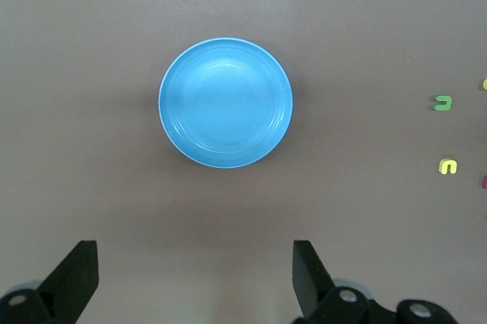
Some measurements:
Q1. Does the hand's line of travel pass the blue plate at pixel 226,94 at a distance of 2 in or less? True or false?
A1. false

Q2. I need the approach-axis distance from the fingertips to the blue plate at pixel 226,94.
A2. 34.6 cm or so.

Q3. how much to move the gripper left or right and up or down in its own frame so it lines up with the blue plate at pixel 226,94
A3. Move the gripper 2.4 cm right and 7.3 cm up.

